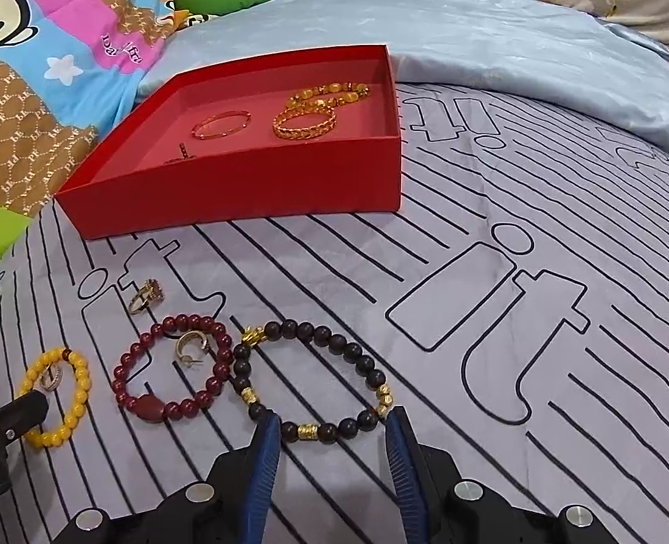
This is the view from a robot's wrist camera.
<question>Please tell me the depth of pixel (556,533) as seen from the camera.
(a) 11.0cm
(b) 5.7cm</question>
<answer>(b)</answer>
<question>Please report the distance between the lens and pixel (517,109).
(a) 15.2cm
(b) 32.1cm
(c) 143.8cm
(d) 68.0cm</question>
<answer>(b)</answer>
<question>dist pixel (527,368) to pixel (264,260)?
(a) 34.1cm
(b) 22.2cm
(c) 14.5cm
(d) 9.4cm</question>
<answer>(c)</answer>
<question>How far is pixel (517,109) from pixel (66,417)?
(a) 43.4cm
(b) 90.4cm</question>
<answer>(a)</answer>
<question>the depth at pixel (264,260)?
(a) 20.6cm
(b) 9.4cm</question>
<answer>(a)</answer>
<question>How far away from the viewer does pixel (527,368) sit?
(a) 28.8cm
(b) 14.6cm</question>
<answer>(b)</answer>
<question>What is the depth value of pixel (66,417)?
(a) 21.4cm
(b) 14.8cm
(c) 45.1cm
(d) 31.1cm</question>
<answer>(b)</answer>
